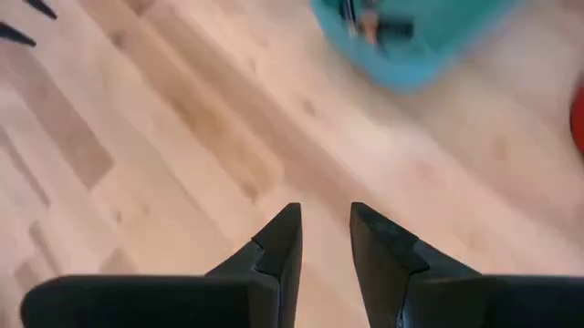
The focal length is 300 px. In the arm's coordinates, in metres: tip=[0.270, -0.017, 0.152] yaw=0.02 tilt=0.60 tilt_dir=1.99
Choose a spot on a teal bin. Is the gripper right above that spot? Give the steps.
Teal bin: pixel (419, 32)
Where the gripper would land: (354, 222)
Gap right in the picture ~ 0.064 m
Gap up in the picture ~ 0.169 m
Picture right, in the arm's axes = (cos(yaw), sin(yaw)) = (cos(0.02), sin(0.02)) = (1.000, 0.020)
Picture up, in the arm's axes = (-sin(yaw), cos(yaw)) = (-0.020, 1.000)
Move = gap right * picture right + gap up * picture up = 0.064 * (1.000, 0.020) + 0.169 * (-0.020, 1.000) = (0.061, 0.170) m
Target = tip + move = (0.270, -0.017) + (0.061, 0.170) = (0.331, 0.153) m
Distance to move = sqrt(0.061**2 + 0.170**2) = 0.181 m
Lined up (within 0.02 m)? 0.181 >= 0.02, so no
